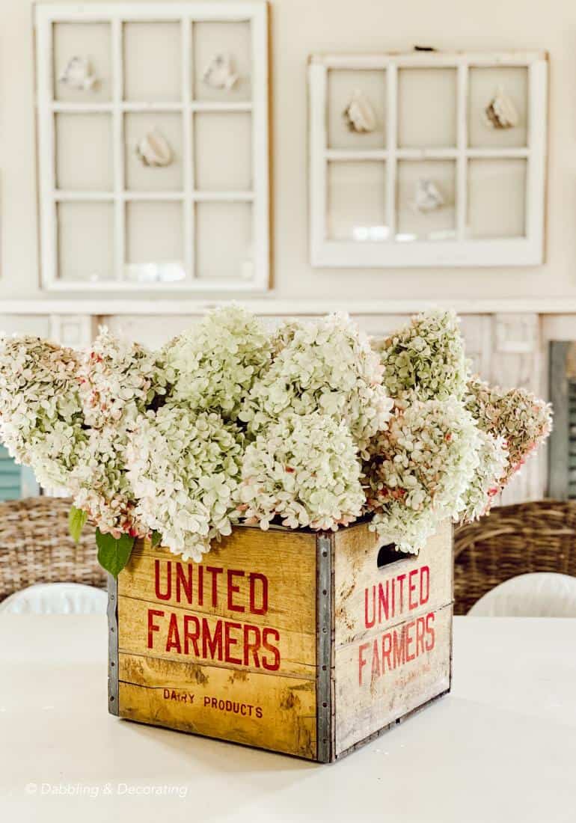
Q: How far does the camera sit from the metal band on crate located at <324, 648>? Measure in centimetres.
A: Approx. 174.4 centimetres
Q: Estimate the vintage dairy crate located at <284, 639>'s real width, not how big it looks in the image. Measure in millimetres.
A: Approx. 288 millimetres
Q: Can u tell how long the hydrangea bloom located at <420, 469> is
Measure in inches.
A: Approx. 7.4 inches
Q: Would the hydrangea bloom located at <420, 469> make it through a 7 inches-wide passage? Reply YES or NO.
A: YES
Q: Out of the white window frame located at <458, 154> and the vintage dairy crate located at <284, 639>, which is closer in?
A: The vintage dairy crate
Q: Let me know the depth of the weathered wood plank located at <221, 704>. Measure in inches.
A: Approx. 72.0 inches
